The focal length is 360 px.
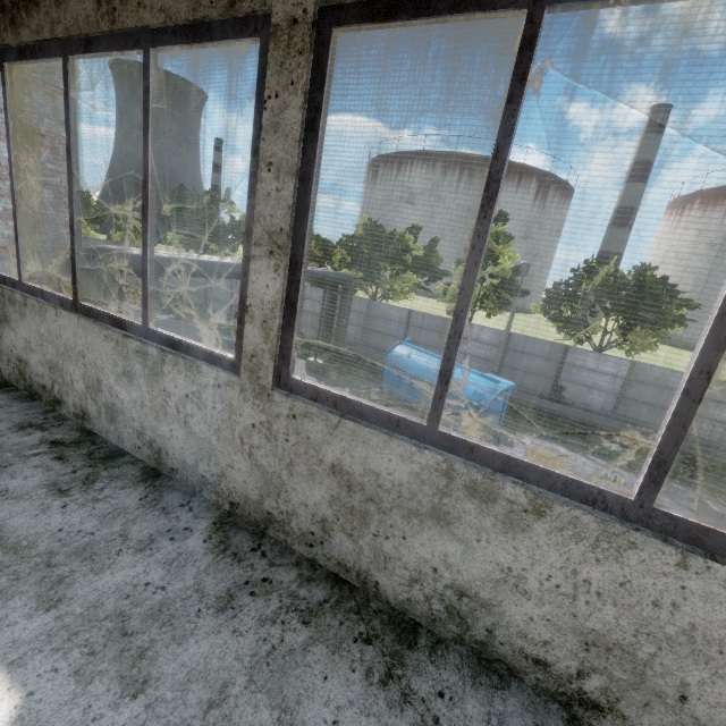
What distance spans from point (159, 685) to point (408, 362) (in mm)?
14538

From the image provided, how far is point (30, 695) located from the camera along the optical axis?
44.9 inches

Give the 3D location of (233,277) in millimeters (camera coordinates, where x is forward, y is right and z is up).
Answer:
(11359, -4065, 2680)

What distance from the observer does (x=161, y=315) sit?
25.0 meters

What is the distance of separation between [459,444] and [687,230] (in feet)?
334

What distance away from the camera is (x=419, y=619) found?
1.60m

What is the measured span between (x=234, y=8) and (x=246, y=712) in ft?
8.61

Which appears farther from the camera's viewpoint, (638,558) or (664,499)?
(664,499)

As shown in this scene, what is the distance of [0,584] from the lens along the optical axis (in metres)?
1.45

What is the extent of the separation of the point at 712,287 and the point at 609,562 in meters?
94.3

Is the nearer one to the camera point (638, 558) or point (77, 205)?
point (638, 558)

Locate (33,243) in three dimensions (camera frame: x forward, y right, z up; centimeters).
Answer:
(848, -770, 280)

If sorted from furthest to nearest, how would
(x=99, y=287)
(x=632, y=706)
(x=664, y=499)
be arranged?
(x=664, y=499) > (x=99, y=287) > (x=632, y=706)

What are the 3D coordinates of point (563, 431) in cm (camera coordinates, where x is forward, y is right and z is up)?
(1705, 940, -322)

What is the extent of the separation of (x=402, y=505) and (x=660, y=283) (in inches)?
986

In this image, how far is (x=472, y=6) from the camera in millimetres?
1142

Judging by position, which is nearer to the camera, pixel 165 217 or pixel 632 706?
pixel 632 706

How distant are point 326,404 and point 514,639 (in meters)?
1.20

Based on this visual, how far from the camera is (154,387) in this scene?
7.07 ft

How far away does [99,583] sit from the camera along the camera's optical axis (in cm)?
152

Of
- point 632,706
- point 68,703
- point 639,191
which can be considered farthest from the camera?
point 639,191

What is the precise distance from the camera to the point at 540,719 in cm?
133

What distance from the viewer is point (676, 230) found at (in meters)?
77.2
